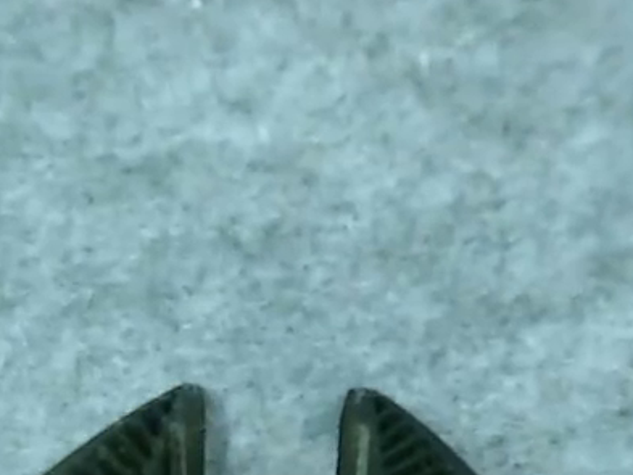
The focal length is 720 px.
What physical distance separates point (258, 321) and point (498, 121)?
4.6 centimetres

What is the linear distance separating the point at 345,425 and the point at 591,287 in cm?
4.4

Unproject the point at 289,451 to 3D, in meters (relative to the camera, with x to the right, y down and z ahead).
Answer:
(-0.005, 0.037, 0.122)

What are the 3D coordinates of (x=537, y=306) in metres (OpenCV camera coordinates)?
(0.034, 0.011, 0.116)

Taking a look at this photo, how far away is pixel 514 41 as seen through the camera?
10.1 cm

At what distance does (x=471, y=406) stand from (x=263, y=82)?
2.48 inches

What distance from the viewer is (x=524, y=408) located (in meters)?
0.123

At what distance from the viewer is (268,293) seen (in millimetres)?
112

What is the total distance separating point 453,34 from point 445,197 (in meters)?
0.023

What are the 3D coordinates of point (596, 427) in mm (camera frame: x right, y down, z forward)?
(47, 32, 125)

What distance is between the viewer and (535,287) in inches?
4.51

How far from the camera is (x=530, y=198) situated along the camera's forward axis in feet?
0.358

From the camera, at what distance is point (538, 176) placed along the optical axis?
108mm

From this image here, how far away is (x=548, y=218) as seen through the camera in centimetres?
11.0

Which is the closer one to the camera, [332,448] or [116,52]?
[116,52]

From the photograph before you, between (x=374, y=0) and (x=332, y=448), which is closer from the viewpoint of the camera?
(x=374, y=0)

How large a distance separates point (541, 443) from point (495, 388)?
14mm

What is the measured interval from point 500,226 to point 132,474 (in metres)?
0.064

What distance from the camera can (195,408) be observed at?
0.370 feet

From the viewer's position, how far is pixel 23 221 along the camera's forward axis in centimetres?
10.4
